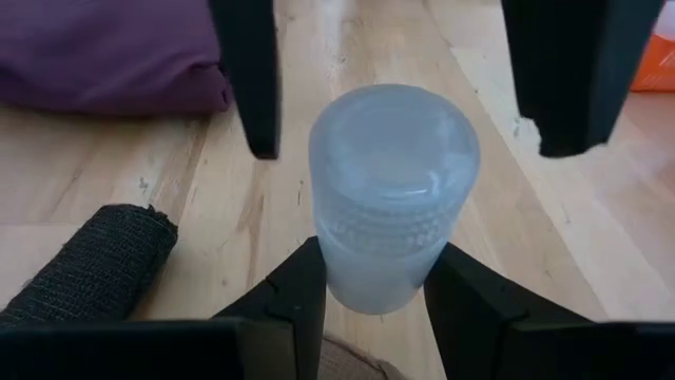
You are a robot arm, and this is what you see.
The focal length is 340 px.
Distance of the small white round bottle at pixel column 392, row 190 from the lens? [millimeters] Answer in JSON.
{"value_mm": 62}
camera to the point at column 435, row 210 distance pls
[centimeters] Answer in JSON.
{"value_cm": 6.3}
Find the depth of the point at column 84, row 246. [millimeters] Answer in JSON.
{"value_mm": 152}
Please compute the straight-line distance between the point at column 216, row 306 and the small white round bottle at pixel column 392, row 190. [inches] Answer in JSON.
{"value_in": 5.4}
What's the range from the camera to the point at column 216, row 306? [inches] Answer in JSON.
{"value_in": 6.6}
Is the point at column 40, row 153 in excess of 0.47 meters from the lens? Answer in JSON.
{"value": false}
